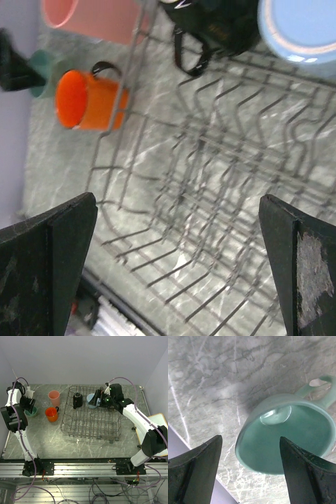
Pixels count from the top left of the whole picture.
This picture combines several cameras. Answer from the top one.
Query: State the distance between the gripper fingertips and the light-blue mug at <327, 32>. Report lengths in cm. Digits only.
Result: 16
